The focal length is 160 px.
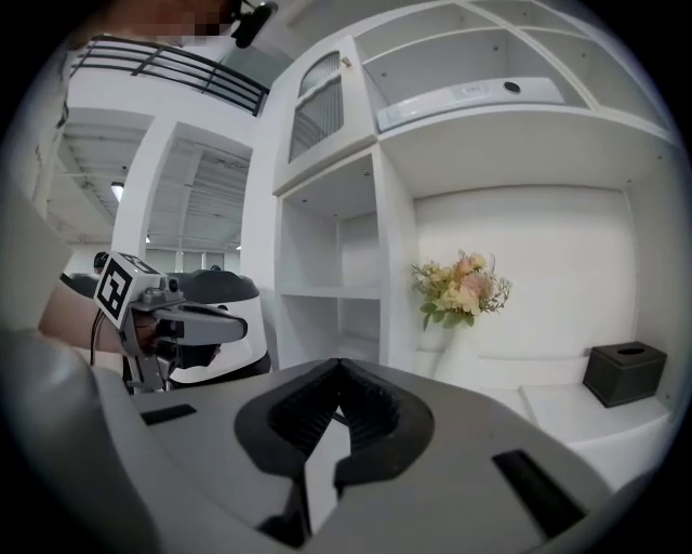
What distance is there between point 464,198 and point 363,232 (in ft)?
1.026

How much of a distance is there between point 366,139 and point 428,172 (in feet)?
0.535

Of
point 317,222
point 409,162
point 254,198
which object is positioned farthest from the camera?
point 254,198

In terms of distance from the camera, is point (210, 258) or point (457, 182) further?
point (210, 258)

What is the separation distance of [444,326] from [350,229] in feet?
1.382

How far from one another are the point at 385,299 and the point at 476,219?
34.6cm

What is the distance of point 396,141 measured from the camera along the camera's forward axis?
0.218m

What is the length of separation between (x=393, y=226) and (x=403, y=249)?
0.060 m

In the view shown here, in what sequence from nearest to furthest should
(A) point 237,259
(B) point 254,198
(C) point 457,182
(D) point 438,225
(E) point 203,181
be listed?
(C) point 457,182
(D) point 438,225
(B) point 254,198
(E) point 203,181
(A) point 237,259

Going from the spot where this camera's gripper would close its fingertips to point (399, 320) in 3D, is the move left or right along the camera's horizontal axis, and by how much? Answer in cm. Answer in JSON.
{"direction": "right", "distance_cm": 10.0}

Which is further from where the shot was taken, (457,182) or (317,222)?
(317,222)

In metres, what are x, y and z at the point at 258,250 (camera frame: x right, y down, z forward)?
(-0.526, -0.179, 0.949)

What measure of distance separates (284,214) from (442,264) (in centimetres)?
42.9

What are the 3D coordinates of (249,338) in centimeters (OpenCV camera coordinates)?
(-41.9, 26.4, 64.9)

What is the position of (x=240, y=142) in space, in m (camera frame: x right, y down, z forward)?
(-1.012, -1.351, 1.171)

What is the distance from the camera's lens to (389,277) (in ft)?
0.739

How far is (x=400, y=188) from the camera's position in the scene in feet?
0.993

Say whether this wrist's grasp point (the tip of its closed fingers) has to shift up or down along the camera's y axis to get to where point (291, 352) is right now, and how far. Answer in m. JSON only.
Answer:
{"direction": "down", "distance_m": 0.138}

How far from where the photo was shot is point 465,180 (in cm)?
29.7

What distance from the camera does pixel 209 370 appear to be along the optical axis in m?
0.451

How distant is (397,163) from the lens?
277mm

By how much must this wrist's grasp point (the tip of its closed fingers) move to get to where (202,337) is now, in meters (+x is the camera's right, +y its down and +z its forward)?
(-0.137, 0.007, 0.026)

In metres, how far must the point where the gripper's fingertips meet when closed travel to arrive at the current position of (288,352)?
0.341

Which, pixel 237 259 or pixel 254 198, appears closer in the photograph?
pixel 254 198

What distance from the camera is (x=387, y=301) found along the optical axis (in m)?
0.226

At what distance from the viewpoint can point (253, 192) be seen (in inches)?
42.24

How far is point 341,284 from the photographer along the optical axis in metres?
0.580
